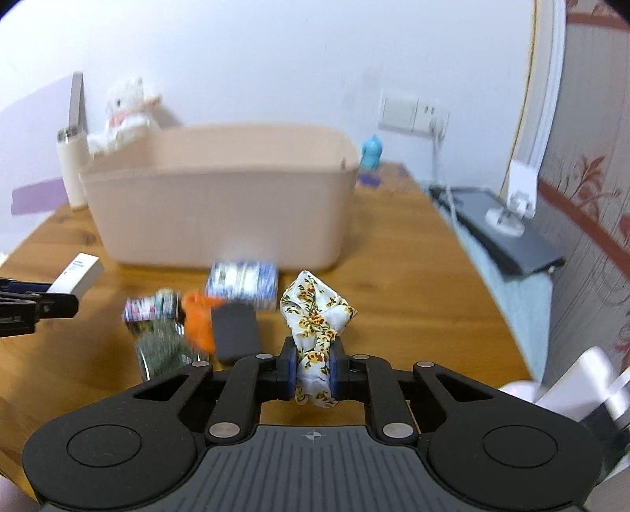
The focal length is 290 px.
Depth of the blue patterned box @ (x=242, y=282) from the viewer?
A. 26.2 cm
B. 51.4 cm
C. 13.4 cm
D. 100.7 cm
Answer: A
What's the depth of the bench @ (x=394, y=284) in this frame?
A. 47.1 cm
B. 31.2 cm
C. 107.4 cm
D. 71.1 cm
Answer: B
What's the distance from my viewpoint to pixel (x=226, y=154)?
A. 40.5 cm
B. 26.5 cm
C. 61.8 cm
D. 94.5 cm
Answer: A
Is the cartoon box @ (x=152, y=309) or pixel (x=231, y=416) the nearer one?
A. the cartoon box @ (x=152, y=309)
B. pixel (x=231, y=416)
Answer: B
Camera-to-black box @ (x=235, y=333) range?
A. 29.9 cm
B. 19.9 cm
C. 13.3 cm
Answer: B
